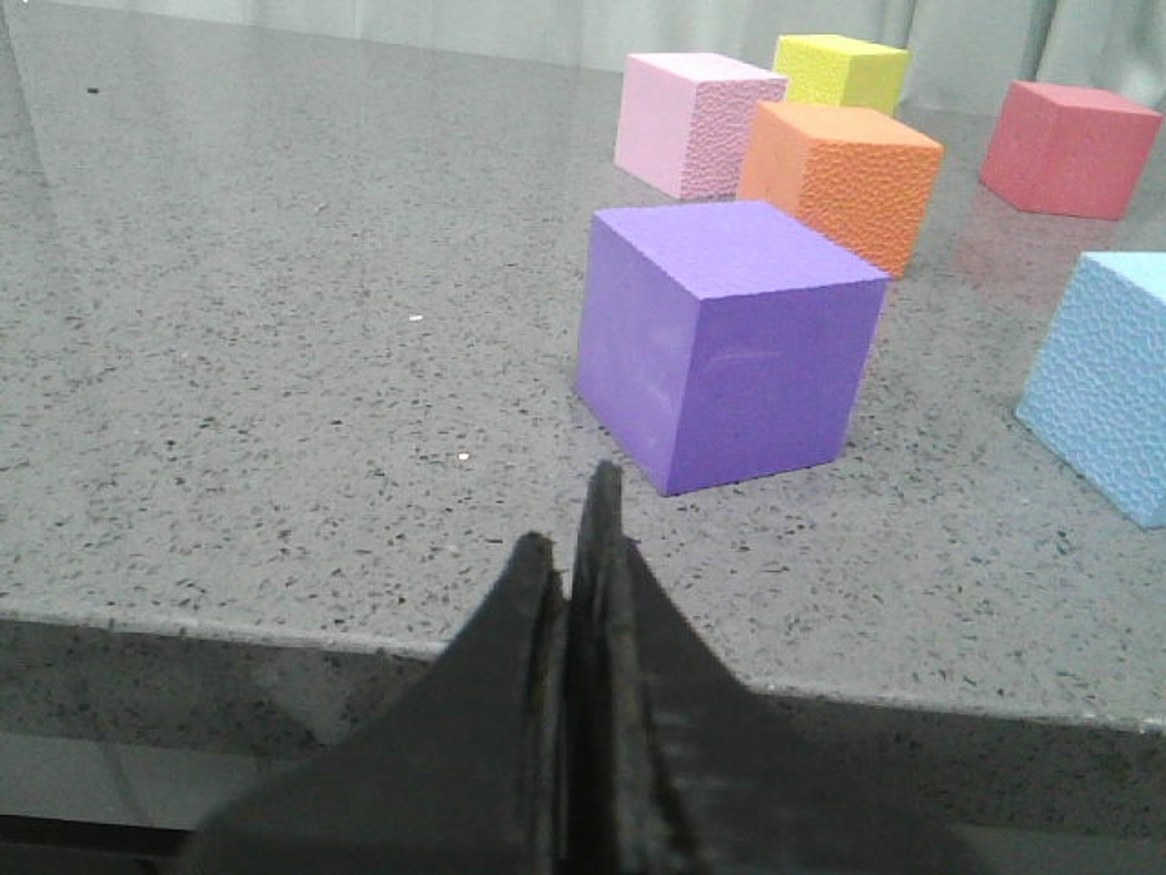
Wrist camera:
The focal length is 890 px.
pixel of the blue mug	Not found
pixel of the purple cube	729,347
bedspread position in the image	Not found
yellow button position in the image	Yellow button not found
